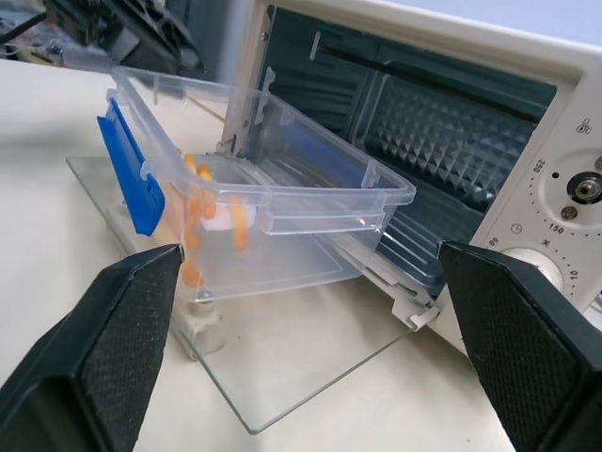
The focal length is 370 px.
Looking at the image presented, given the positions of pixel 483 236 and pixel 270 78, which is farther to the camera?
pixel 270 78

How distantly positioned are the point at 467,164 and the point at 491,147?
31 millimetres

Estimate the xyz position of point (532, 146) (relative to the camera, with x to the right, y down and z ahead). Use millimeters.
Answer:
(131, -43, 203)

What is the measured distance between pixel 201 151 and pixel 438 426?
0.307 m

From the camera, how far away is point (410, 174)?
0.466m

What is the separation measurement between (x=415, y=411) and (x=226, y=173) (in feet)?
0.802

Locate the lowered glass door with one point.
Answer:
[283,363]

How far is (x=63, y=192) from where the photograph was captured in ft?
0.999

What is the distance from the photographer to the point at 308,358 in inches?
8.60

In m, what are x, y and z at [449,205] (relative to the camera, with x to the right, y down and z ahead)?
(0.173, -0.021, 0.417)

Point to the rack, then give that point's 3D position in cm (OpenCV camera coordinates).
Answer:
(451, 142), at (17.9, -9.4, 42.5)

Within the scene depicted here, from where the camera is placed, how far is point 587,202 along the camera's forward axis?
0.616 ft

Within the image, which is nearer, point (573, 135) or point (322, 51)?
point (573, 135)

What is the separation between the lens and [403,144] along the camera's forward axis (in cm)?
47.1

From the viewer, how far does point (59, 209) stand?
285 millimetres

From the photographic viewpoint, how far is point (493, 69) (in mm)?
217

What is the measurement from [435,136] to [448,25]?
23.5cm

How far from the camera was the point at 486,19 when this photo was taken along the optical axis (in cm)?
21.0

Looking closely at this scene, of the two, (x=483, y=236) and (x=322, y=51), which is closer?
(x=483, y=236)
